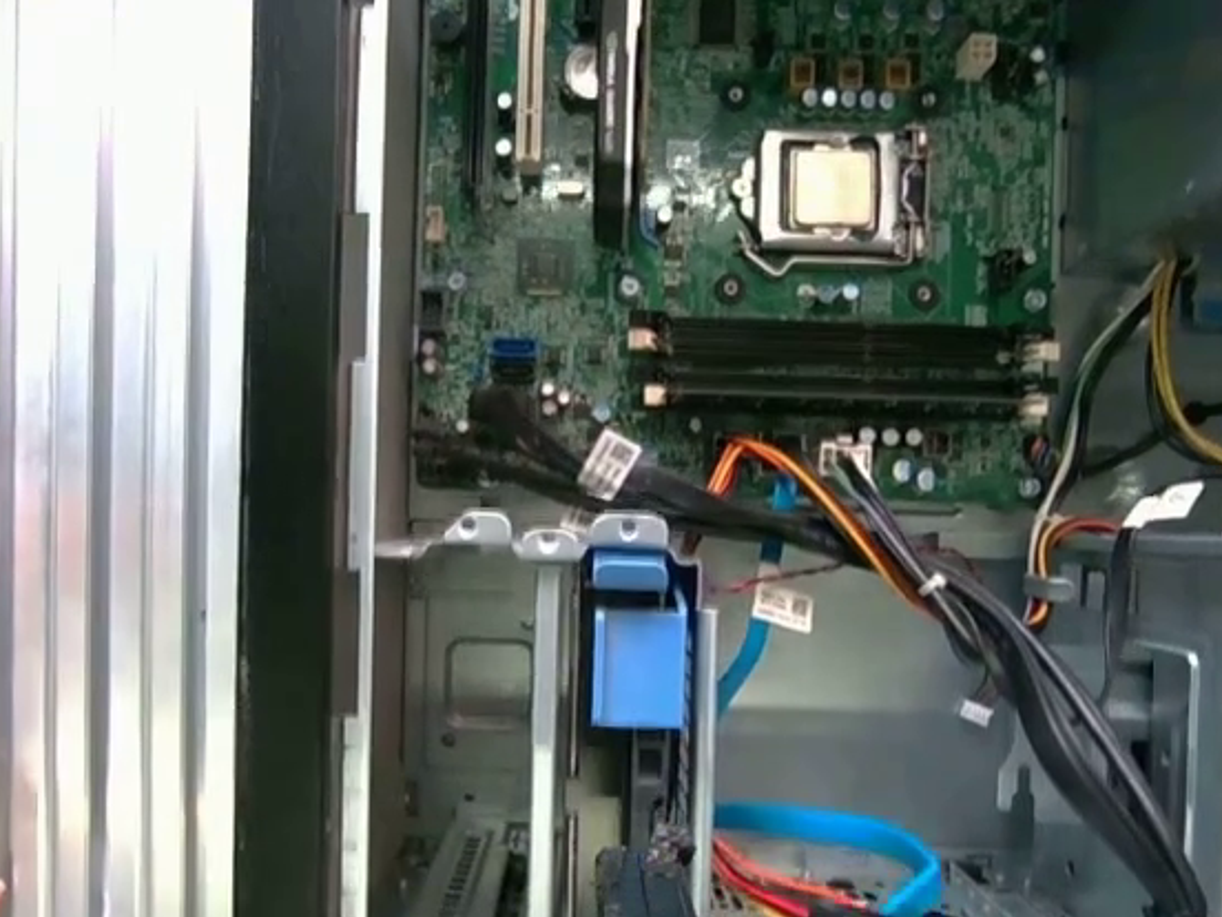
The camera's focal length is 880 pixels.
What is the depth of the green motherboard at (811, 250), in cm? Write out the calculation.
Physical size ~ 24.3 cm
Edges: (422, 242), (1053, 255)
Apparent size = sqrt((1053 - 422)**2 + (255 - 242)**2) = 631 px
Distance = focal length * physical size / apparent size = 880 * 24.3 / 631 = 33.9 cm
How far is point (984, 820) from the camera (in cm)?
35.9
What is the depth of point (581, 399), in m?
0.335
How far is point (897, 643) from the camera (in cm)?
35.7
